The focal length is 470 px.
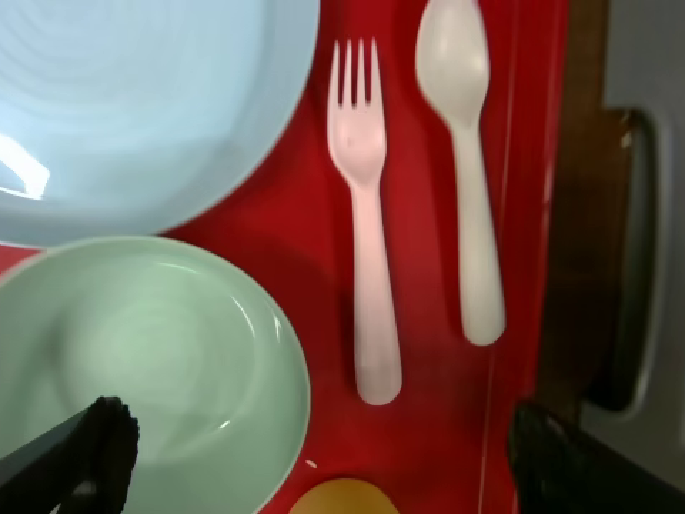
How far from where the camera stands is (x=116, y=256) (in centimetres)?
18.3

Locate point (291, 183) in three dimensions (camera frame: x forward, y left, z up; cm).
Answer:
(20.4, 2.3, 3.2)

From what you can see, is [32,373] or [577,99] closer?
[32,373]

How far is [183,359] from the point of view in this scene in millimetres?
203

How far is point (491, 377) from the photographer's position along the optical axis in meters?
0.243

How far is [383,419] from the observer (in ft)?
0.764

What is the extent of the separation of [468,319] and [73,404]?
7.18 inches

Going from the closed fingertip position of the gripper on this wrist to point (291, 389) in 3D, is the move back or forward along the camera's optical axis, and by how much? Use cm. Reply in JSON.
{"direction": "forward", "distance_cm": 9.7}

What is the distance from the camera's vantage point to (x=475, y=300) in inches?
8.88

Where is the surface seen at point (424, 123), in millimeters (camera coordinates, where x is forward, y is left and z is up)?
(213, -37, 61)

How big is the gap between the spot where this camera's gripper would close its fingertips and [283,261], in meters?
0.120

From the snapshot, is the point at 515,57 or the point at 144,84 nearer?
the point at 144,84

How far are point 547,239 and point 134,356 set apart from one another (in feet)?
0.669

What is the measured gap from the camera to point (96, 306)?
0.627 ft

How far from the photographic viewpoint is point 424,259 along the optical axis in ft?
0.733

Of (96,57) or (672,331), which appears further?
(672,331)

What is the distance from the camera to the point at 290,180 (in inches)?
8.03

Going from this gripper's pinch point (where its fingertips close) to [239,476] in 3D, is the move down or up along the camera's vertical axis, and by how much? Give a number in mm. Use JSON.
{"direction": "down", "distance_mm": 54}

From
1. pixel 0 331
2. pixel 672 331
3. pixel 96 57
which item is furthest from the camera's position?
pixel 672 331

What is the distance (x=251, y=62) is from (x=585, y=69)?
0.527ft

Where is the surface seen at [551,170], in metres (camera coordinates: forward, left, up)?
(0.229, -0.101, 0.042)

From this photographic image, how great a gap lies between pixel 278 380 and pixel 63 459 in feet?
0.449

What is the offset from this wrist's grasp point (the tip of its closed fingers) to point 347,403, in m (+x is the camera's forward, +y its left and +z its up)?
(0.132, -0.007, -0.038)

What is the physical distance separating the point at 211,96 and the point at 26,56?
7.0cm

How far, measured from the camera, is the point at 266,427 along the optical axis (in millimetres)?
197

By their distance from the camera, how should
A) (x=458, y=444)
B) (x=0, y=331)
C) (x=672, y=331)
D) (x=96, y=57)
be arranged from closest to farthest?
(x=0, y=331)
(x=96, y=57)
(x=672, y=331)
(x=458, y=444)

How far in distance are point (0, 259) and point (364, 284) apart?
0.500 ft
